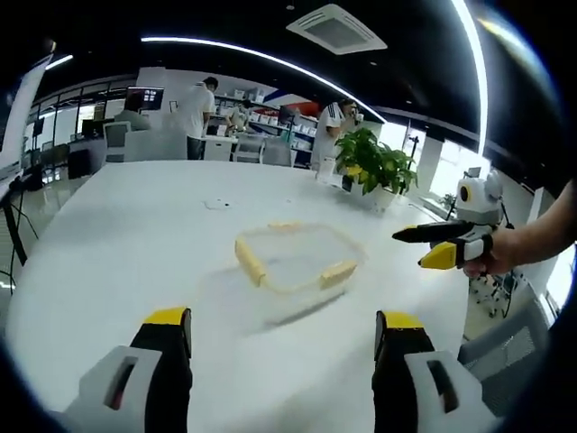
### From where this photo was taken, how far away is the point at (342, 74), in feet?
around 11.6ft

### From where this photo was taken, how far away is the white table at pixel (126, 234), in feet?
around 0.9ft

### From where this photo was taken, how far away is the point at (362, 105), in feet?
around 15.1ft

